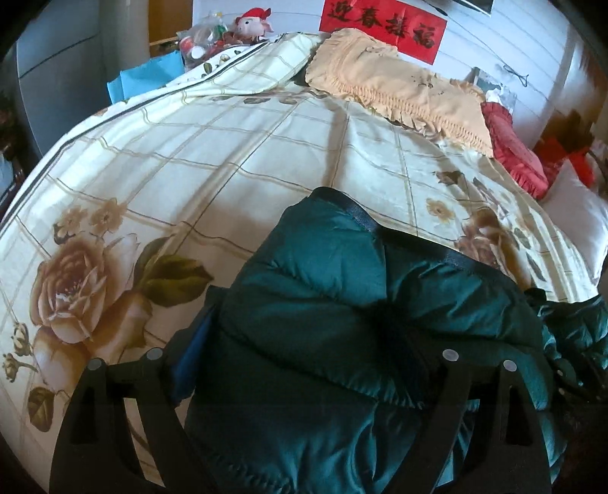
In this picture, how far from the camera is the point at (137, 315)? A rough figure will do. Answer in a sentence.
The point at (137, 315) sits about 6 inches away.
Can you tell how far the flowered bed cover at (213, 160) is from the camera? A rough figure will do. Tell me briefly.
Depth: 10 inches.
The point at (168, 320) or the point at (207, 318): which one is farther away from the camera? Answer in a sentence.
The point at (168, 320) is farther.
the point at (153, 277) vs the point at (341, 295), which is further away
Answer in a sentence.
The point at (153, 277) sits farther back.
Of the two, the point at (202, 296) and the point at (160, 209), which one is farther back? Answer in a sentence.
The point at (160, 209) sits farther back.
